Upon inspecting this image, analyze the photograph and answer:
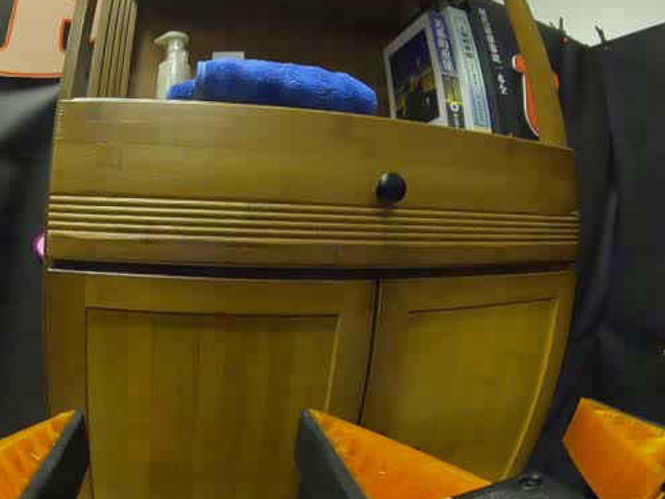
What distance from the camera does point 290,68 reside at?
369 mm

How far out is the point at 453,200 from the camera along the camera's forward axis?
38.3cm

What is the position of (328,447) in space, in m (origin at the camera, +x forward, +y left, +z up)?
(0.126, -0.003, -0.071)

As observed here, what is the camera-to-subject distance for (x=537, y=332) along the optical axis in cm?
43.2

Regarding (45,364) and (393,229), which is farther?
(393,229)

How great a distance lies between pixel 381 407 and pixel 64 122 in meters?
0.388

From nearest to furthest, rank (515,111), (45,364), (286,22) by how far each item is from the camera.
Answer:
(45,364) < (515,111) < (286,22)

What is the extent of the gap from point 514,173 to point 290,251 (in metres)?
0.251

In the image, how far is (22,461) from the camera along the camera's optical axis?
86mm

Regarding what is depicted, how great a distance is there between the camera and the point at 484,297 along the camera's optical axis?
1.311ft

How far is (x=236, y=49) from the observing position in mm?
674

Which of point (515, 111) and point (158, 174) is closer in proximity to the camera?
point (158, 174)

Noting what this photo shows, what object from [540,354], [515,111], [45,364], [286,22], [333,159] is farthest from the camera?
[286,22]

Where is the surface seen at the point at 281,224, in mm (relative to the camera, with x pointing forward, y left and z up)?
(327, 39, 21)

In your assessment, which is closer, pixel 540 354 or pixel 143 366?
pixel 143 366

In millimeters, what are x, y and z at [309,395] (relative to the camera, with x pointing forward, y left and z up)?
(351, 13, -141)

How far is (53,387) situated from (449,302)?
13.56 inches

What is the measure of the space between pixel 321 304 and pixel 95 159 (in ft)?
0.717

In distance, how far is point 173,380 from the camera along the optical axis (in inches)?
12.09

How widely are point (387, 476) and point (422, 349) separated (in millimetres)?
283

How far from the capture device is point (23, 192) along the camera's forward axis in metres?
0.545

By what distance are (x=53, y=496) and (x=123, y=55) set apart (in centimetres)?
66.6

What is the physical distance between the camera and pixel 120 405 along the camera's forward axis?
0.958 feet
